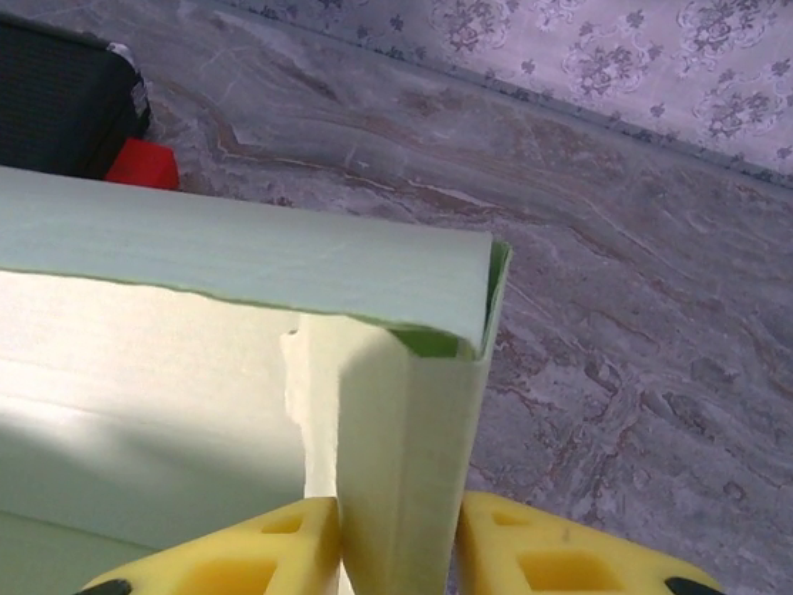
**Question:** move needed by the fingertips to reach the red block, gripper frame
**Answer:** left 151 mm, up 8 mm, forward 280 mm

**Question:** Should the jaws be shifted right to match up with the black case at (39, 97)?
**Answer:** no

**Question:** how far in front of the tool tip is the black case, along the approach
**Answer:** approx. 259 mm

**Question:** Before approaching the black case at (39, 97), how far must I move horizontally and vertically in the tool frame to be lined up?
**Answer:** left 196 mm, up 49 mm

